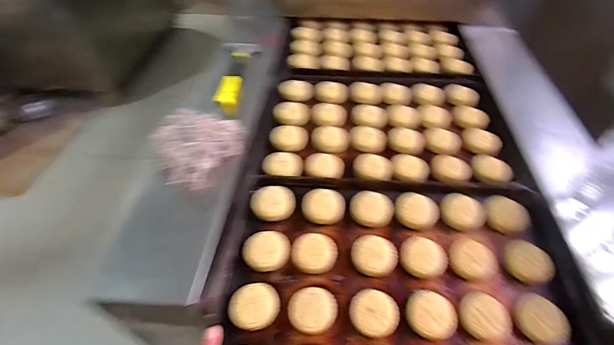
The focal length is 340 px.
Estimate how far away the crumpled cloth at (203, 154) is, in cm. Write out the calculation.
Opposite edges: (149, 138), (245, 138)
Physical span across the view ≈ 21.2 cm
Span in pixels = 245 - 149 = 96 px
Depth = focal length · physical span / span in pixels = 340 · 21.2 / 96 = 75.1 cm
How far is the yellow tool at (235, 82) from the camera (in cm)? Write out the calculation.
Opposite edges: (250, 43), (225, 115)
Physical span across the view ≈ 22.0 cm
Span in pixels = √((250 - 225)² + (115 - 43)²) = 76 px
Depth = focal length · physical span / span in pixels = 340 · 22.0 / 76 = 98.4 cm
